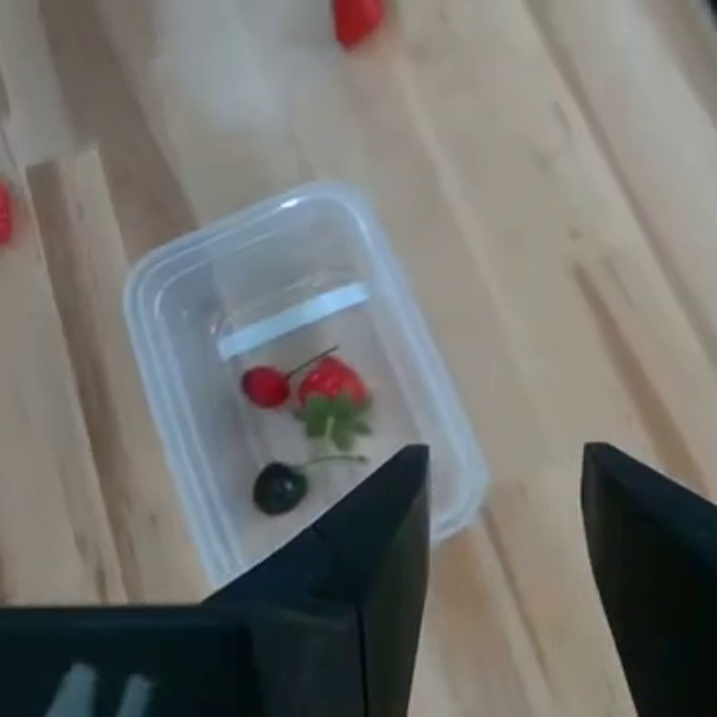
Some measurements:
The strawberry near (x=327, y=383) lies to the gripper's left.
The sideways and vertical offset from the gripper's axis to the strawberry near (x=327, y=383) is 0.070 metres left and 0.062 metres down.
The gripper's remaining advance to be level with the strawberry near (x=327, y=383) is 0.185 metres.
